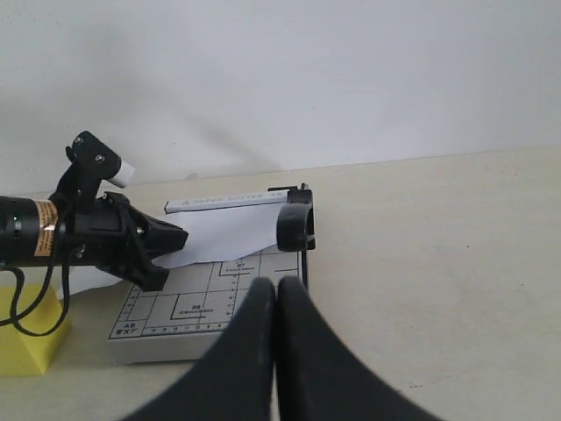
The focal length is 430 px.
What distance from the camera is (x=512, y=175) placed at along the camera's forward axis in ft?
1.992

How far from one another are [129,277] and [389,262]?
27.8cm

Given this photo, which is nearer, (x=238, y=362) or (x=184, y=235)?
(x=238, y=362)

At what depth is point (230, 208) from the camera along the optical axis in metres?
0.560

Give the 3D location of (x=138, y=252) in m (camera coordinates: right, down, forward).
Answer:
(-0.124, 0.059, 0.391)

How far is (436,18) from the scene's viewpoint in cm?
57.3

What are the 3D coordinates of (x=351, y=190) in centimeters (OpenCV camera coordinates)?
(10.9, 0.7, 63.1)

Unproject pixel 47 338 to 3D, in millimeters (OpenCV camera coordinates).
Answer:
(-225, 151, 432)

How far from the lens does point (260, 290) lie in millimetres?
106

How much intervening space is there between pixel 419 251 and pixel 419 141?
23.0cm

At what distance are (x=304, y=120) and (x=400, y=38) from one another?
0.575ft

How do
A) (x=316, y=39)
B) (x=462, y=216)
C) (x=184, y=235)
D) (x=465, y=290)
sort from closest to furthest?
(x=465, y=290)
(x=184, y=235)
(x=462, y=216)
(x=316, y=39)

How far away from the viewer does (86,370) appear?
41.8 cm

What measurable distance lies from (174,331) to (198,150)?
365mm

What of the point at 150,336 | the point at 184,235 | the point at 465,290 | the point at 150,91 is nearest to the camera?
the point at 150,336

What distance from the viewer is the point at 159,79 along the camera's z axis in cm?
64.5

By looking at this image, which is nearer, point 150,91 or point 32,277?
point 32,277

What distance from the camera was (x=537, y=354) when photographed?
369 millimetres

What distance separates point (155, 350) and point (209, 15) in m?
0.427

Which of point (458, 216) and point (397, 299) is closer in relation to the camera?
point (397, 299)

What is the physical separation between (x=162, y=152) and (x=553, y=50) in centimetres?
58.5

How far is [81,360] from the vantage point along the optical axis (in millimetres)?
430

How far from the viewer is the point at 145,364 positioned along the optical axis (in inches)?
16.33
